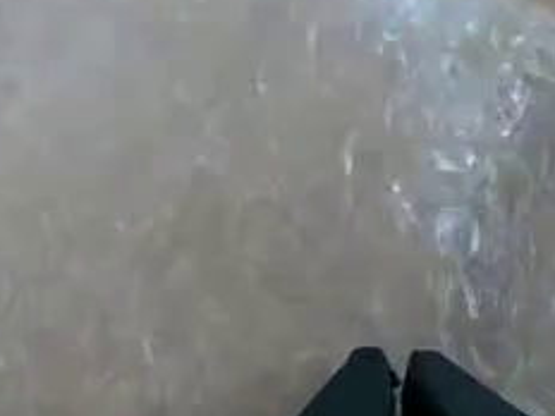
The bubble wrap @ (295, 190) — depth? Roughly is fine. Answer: 124mm
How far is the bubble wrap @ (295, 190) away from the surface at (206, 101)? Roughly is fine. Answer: 21mm
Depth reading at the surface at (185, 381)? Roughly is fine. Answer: 117mm
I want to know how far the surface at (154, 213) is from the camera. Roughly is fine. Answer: 125mm
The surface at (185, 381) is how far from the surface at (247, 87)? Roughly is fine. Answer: 49mm
